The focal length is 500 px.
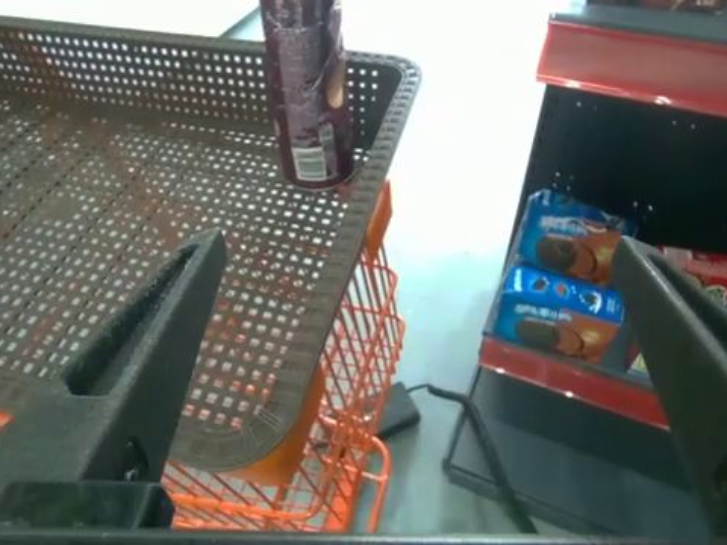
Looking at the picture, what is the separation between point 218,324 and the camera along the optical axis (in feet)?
1.134

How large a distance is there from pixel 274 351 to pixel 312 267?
75mm

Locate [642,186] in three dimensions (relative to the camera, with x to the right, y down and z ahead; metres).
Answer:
(0.385, -0.118, 0.668)

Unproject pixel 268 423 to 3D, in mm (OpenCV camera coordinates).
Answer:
(-43, 69, 228)

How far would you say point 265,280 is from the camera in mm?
368

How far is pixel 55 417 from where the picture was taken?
0.251 ft

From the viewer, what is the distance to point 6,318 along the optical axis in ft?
1.166

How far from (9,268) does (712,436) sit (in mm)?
451

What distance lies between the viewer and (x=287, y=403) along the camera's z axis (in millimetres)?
232

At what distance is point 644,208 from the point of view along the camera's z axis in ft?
2.232

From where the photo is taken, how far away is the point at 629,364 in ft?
1.916

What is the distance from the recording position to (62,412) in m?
0.077

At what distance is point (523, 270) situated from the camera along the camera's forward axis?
605 mm

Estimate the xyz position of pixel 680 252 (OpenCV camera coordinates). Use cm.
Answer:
(40.6, -2.6, 61.6)
